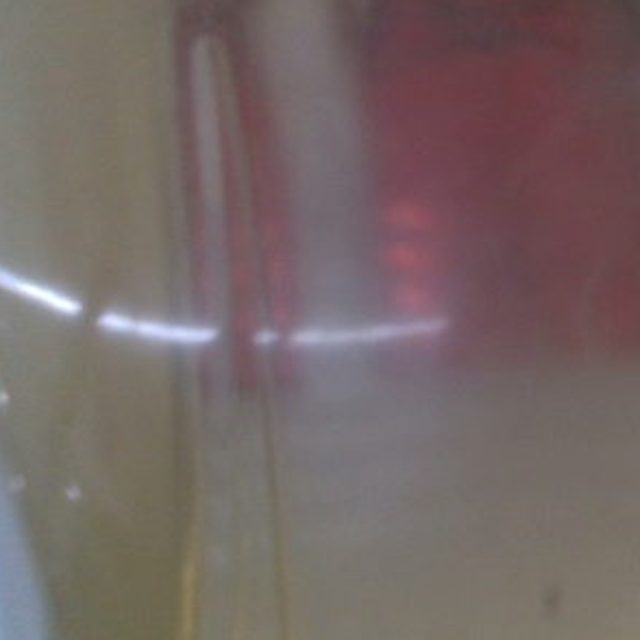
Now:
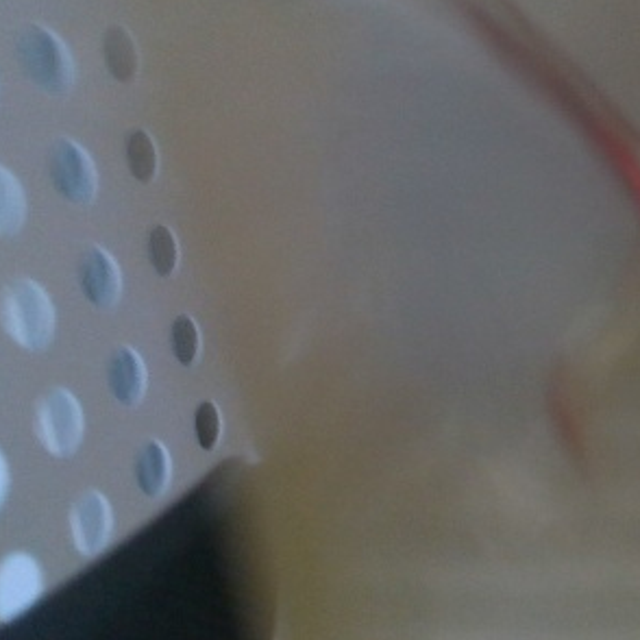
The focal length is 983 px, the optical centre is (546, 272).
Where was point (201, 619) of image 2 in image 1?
on the gripper
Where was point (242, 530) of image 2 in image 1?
on the gripper
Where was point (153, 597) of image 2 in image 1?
on the gripper
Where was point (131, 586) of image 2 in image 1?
on the gripper
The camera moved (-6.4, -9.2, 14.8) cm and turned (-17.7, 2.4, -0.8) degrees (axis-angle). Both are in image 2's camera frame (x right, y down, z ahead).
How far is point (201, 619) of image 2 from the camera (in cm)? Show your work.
Match in image 1: it moves with the camera, so can't triangulate
Depth ≈ 9.4 cm
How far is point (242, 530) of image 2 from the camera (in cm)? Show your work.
Match in image 1: it moves with the camera, so can't triangulate
Depth ≈ 10.4 cm
